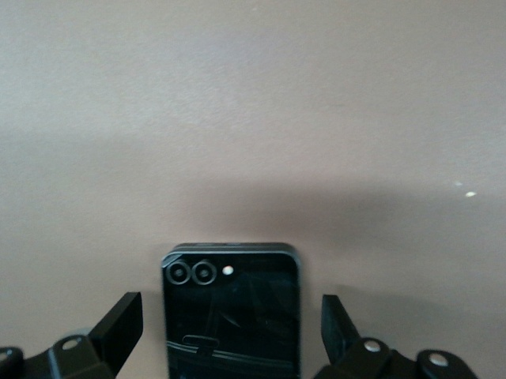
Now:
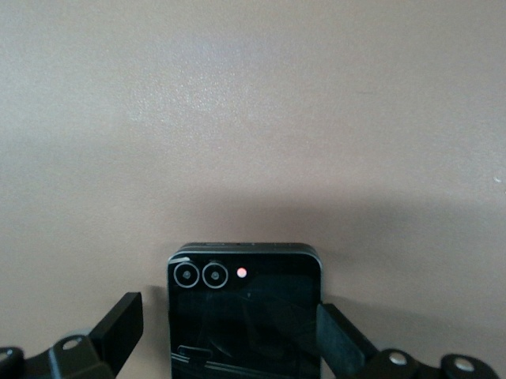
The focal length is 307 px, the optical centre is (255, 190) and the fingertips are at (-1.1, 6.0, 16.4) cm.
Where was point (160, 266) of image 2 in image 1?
[156, 263]
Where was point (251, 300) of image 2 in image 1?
[236, 294]
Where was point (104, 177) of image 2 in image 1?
[104, 173]
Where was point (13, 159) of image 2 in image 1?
[13, 158]
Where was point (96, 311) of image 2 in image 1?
[96, 309]
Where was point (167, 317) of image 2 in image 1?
[163, 310]
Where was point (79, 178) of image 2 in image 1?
[78, 176]
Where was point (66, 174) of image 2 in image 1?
[66, 172]
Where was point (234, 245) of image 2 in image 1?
[221, 246]
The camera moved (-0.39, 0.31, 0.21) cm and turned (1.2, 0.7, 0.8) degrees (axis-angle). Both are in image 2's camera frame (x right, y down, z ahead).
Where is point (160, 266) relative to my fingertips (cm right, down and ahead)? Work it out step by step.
Same point in image 1: (156, 263)
Lens distortion: small
Corrected for the turn = (156, 263) rotated by (-1.2, -0.7, -0.8) degrees = (152, 272)
Parallax in x = 152 - 160 = -8 px, too small to triangulate
Estimated depth: about 15.6 cm
Right of the camera = (x - centre x) * depth / focal length = (160 - 255) * 15.6 / 307 = -4.8 cm
Down from the camera = (y - centre y) * depth / focal length = (266 - 190) * 15.6 / 307 = 3.9 cm
From the fingertips = (right, down, depth) - fingertips = (-4.8, 3.9, 15.6) - (-1.1, 6.0, 16.4) = (-3.7, -2.1, -0.8) cm
Between the fingers? no
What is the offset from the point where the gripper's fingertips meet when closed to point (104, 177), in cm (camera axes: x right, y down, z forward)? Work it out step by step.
Same point in image 1: (104, 173)
Lens distortion: small
Corrected for the turn = (104, 173) rotated by (-1.2, -0.7, -0.8) degrees = (99, 182)
Parallax in x = 99 - 104 = -5 px, too small to triangulate
Estimated depth: about 15.4 cm
Right of the camera = (x - centre x) * depth / focal length = (104 - 255) * 15.4 / 307 = -7.6 cm
Down from the camera = (y - centre y) * depth / focal length = (177 - 190) * 15.4 / 307 = -0.7 cm
From the fingertips = (right, down, depth) - fingertips = (-7.6, -0.7, 15.4) - (-1.1, 6.0, 16.4) = (-6.5, -6.7, -1.0) cm
Between the fingers? no
